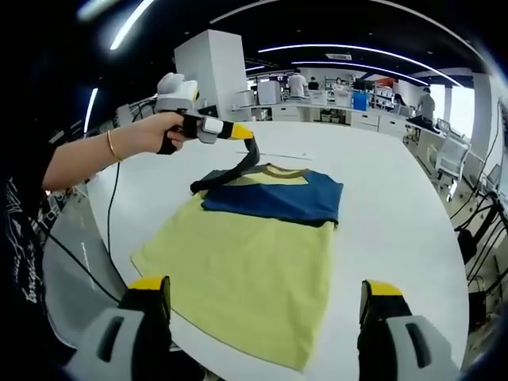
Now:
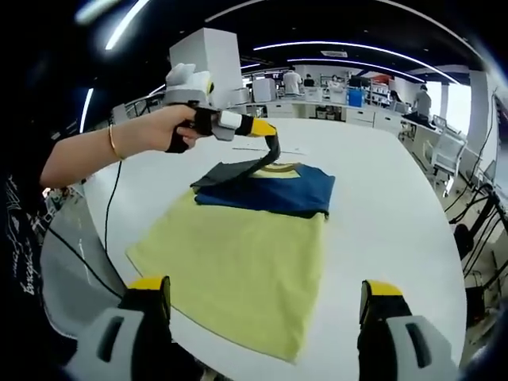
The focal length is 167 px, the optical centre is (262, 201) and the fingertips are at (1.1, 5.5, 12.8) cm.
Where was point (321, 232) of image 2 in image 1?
[330, 241]
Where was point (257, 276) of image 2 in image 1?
[265, 285]
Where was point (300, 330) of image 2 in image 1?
[309, 340]
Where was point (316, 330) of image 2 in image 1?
[324, 338]
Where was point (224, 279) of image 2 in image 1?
[230, 287]
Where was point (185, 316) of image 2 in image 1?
[189, 322]
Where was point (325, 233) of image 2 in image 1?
[334, 242]
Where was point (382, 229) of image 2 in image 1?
[390, 237]
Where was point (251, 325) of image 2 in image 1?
[258, 334]
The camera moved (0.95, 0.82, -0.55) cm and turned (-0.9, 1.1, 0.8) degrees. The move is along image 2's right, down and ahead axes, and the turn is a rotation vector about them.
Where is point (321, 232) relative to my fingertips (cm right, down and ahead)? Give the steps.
Match in image 1: (330, 241)
Lens distortion: small
Without the rotation = (330, 241) rotated by (0.9, -1.1, -0.8) degrees = (327, 237)
Disparity in x = 327 - 321 = 6 px, too small to triangulate
Depth by eye ~ 25.7 cm
Right of the camera ~ 9.6 cm
Down from the camera ~ 5.1 cm
From the fingertips = (right, down, depth) - fingertips = (9.6, 5.1, 25.7) - (1.1, 5.5, 12.8) = (8.5, -0.4, 12.9) cm
Between the fingers? no
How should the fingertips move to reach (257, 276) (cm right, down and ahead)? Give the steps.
Match in image 1: (265, 285)
Lens distortion: small
Without the rotation = (265, 285) rotated by (0.9, -1.1, -0.8) degrees = (263, 282)
Disparity in x = 263 - 257 = 6 px, too small to triangulate
Depth by eye ~ 21.8 cm
Right of the camera ~ -0.6 cm
Down from the camera ~ 10.5 cm
From the fingertips = (right, down, depth) - fingertips = (-0.6, 10.5, 21.8) - (1.1, 5.5, 12.8) = (-1.7, 5.0, 9.0) cm
Between the fingers? no
